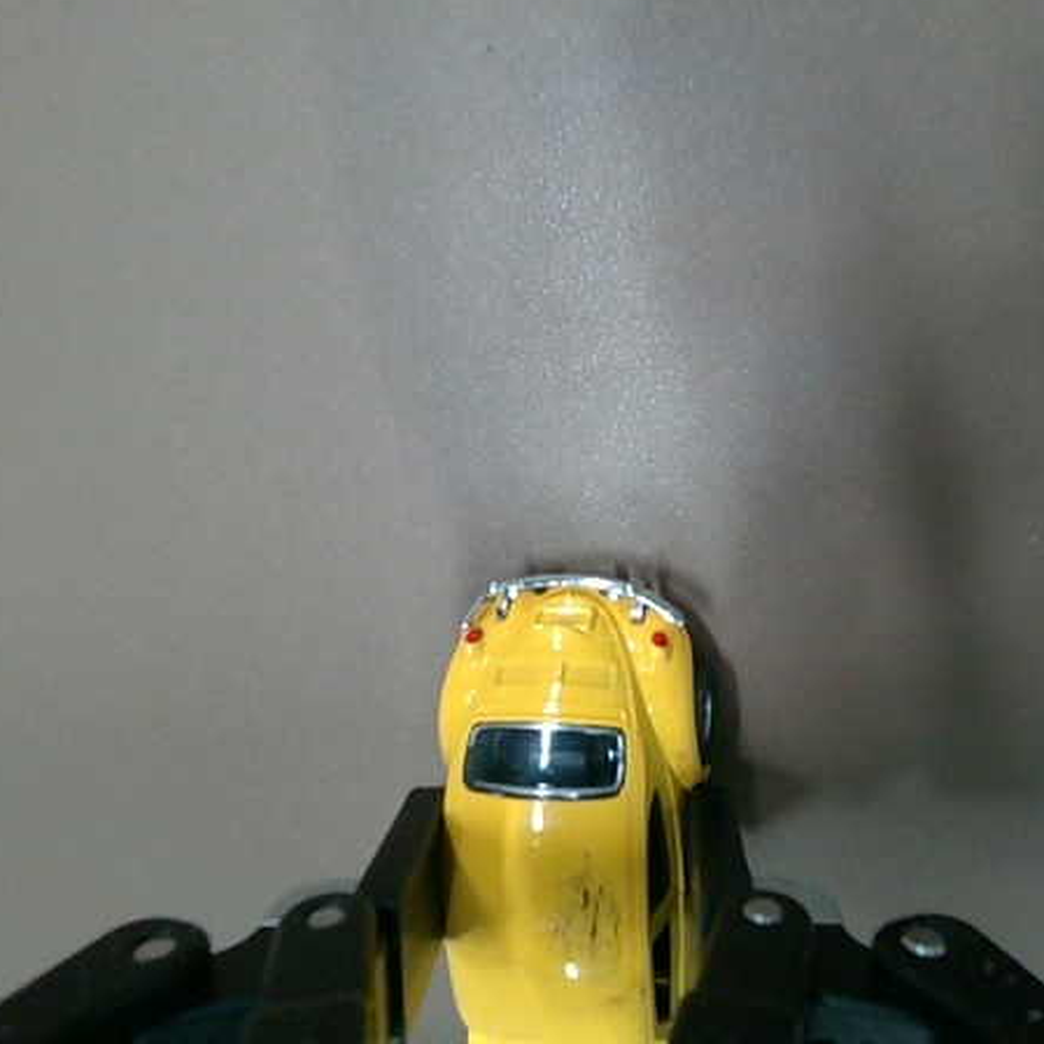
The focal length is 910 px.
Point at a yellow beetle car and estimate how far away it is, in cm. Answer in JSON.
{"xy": [574, 723], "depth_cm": 13.8}
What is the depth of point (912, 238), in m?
0.131
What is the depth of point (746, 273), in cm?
13.7
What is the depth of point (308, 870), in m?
0.179
